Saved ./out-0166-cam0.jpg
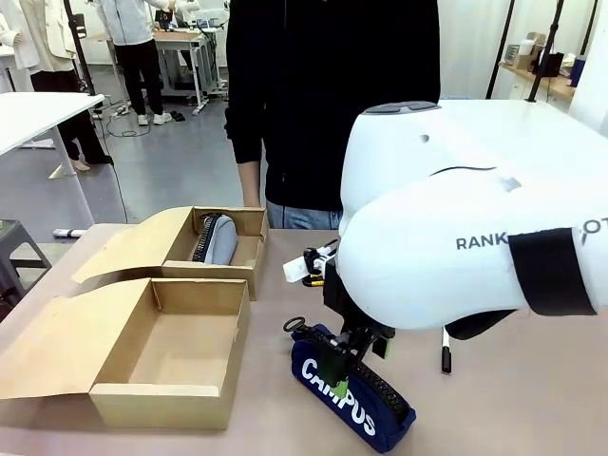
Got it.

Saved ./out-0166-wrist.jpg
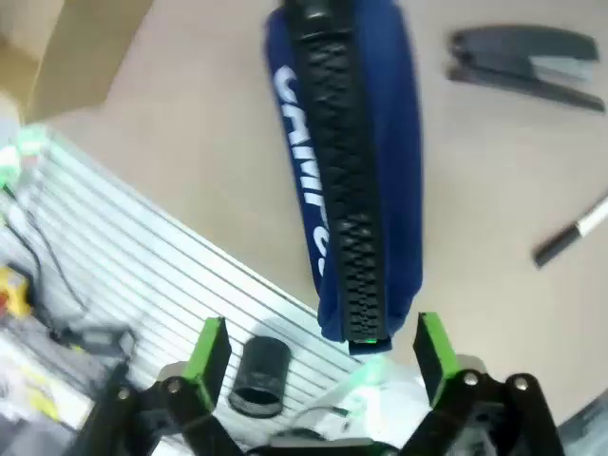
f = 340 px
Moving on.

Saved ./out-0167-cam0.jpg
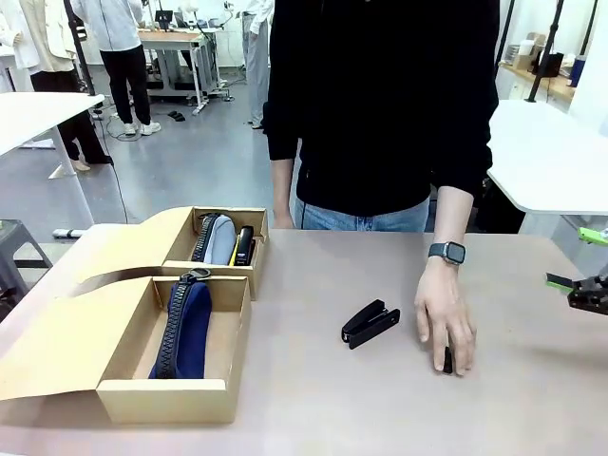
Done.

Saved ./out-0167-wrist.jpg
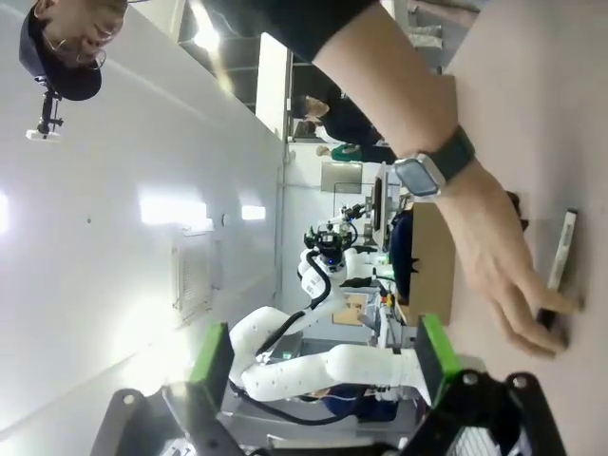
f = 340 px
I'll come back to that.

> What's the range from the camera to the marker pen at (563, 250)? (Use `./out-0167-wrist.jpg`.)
The marker pen at (563, 250) sits about 239 millimetres away.
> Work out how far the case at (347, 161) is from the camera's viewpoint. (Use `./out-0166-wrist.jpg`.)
Close to 139 millimetres.
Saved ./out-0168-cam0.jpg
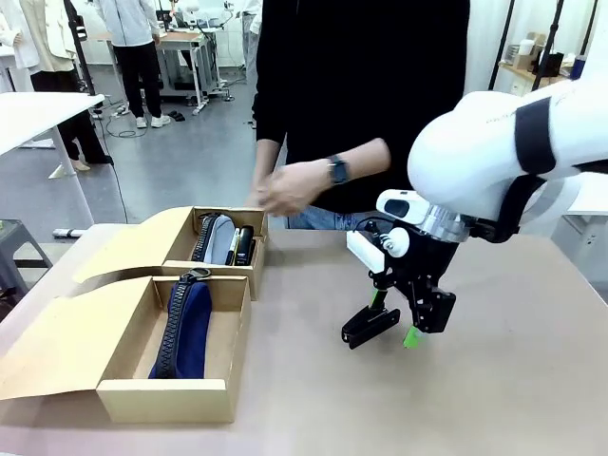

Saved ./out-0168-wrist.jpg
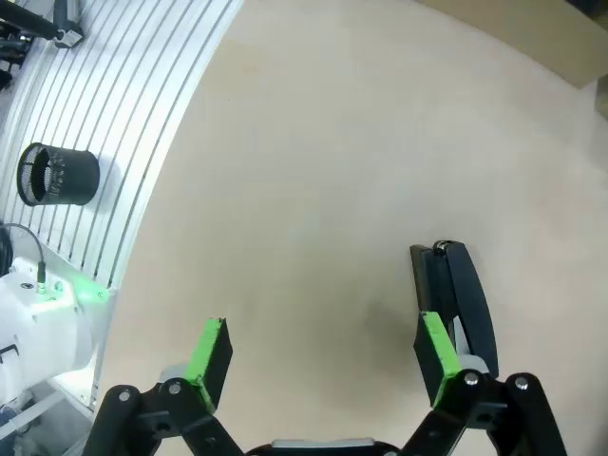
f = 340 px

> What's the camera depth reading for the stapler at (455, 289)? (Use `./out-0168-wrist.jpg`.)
Estimated at 210 millimetres.
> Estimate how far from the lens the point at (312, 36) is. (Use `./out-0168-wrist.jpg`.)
Depth: 239 millimetres.
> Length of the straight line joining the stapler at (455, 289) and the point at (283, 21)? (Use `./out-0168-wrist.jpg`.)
It comes to 242 millimetres.
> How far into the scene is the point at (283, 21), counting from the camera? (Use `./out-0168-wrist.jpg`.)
The point at (283, 21) sits about 241 millimetres away.
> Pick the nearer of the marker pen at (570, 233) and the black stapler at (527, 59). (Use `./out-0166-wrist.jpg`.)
Looks like the black stapler.
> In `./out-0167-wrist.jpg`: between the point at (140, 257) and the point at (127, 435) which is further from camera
The point at (140, 257), I'd say.
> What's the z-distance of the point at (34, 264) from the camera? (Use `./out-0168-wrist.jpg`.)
Approximately 431 millimetres.
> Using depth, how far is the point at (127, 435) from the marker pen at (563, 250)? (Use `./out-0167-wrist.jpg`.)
Estimated: 322 millimetres.
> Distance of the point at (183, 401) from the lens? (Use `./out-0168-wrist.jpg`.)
Approximately 87 millimetres.
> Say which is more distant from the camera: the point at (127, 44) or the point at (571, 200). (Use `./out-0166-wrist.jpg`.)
The point at (571, 200) is further.
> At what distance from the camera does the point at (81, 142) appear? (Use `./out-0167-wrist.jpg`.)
Looks like 1557 millimetres.
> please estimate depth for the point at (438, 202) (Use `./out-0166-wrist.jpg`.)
It's 234 millimetres away.
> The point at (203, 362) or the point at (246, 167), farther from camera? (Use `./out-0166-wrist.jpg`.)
The point at (246, 167) sits farther back.
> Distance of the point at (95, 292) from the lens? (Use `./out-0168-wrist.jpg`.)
It's about 427 millimetres away.
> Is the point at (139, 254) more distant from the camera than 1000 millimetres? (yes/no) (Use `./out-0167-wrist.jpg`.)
Yes.
